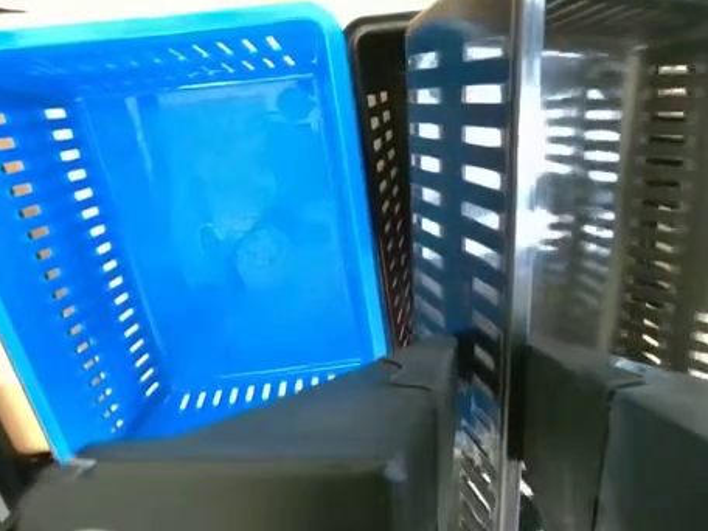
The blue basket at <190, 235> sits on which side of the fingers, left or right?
Left.
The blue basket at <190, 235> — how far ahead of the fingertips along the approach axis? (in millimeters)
152 millimeters.
